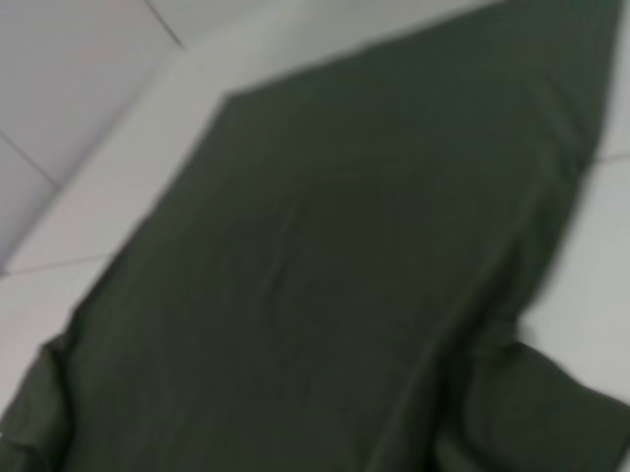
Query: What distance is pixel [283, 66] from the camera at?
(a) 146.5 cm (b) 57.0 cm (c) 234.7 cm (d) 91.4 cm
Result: d
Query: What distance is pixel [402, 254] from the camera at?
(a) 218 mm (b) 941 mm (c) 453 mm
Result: c
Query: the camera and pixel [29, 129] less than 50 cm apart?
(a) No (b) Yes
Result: a
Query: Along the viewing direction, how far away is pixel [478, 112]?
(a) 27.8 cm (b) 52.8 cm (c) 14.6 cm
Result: b
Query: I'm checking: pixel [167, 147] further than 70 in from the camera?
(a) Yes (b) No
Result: b
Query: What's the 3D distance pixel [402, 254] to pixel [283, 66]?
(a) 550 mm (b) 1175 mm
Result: a
